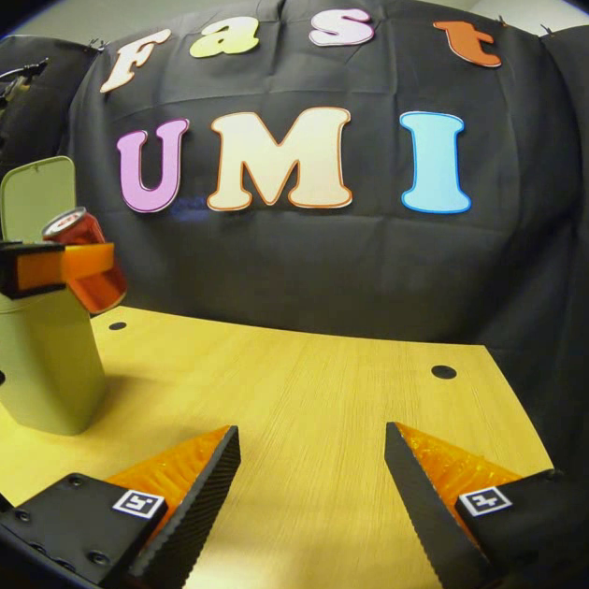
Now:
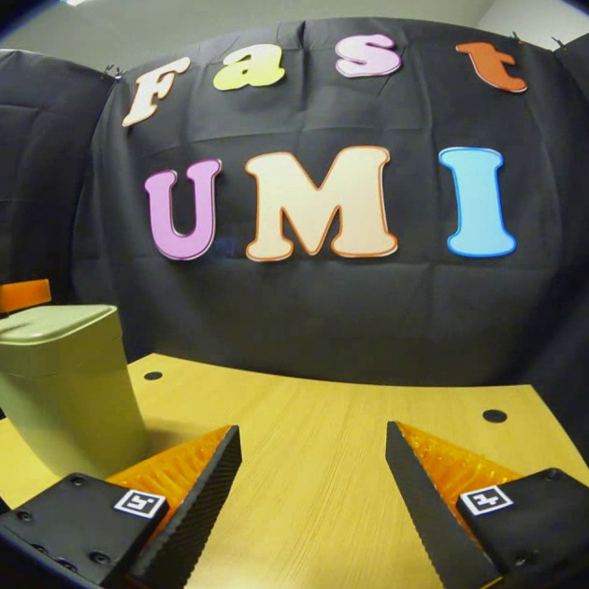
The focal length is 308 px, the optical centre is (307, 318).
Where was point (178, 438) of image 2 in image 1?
[134, 383]
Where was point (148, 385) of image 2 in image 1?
[111, 335]
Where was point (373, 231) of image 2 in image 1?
[329, 184]
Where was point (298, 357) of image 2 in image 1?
[254, 306]
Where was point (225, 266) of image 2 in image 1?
[188, 218]
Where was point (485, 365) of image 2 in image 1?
[437, 320]
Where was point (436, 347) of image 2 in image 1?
[387, 299]
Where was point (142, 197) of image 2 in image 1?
[114, 156]
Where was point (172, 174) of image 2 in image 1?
[143, 133]
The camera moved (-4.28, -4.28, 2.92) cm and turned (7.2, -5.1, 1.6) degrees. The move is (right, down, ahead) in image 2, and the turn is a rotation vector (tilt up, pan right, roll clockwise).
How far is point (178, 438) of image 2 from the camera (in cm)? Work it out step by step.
In image 1: (134, 383)
Lens distortion: too large to triangulate
Depth by eye ≈ 47.6 cm
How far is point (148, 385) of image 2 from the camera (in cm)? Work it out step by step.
In image 1: (111, 335)
Lens distortion: too large to triangulate
Depth by eye ≈ 66.8 cm
